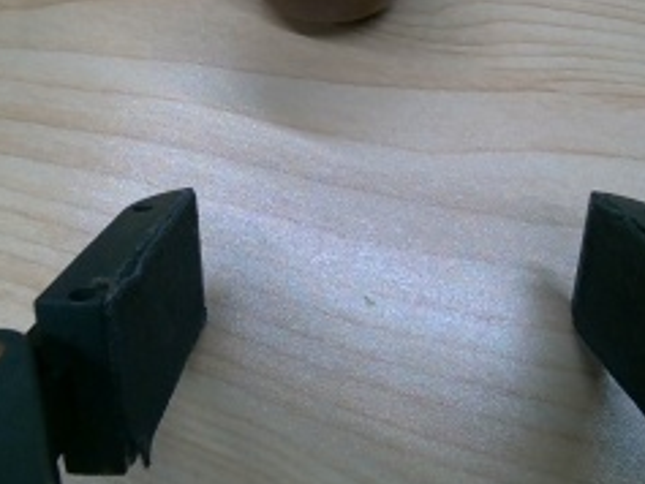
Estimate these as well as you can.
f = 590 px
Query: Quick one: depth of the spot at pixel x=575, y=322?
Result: Roughly 10 centimeters.
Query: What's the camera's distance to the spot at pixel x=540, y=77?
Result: Looks like 13 centimeters.
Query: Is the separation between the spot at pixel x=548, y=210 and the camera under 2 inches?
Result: no
